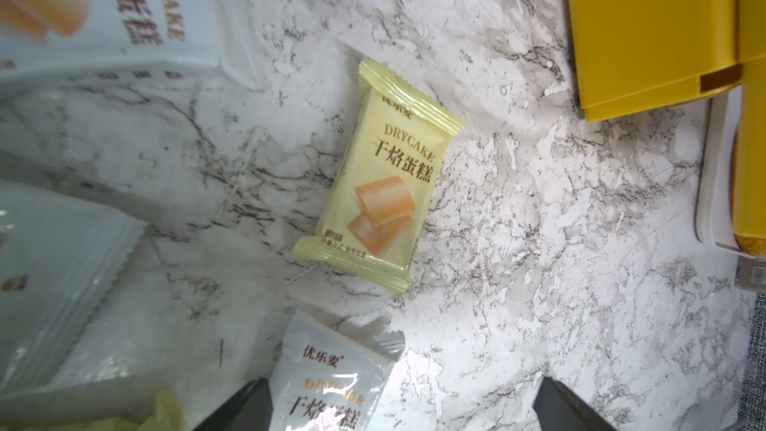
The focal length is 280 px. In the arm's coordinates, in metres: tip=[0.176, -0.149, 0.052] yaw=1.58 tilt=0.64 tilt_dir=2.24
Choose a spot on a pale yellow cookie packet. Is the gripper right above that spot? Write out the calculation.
Pale yellow cookie packet: pixel (375, 177)
Where the gripper would land: (365, 355)
Error right in the picture ≈ 0.006 m
Error up in the picture ≈ 0.070 m
Picture right, in the arm's axes = (cos(yaw), sin(yaw)) = (cos(1.58), sin(1.58)) = (-0.009, 1.000)
Picture up, in the arm's axes = (-sin(yaw), cos(yaw)) = (-1.000, -0.009)
Move = error right * picture right + error up * picture up = 0.006 * (-0.009, 1.000) + 0.070 * (-1.000, -0.009) = (-0.070, 0.005) m
Goal = tip + move = (0.176, -0.149) + (-0.070, 0.005) = (0.106, -0.144) m
Distance to move = sqrt((-0.070)^2 + 0.005^2) = 0.070 m
Lined up (within 0.02 m)? 0.070 >= 0.02, so no
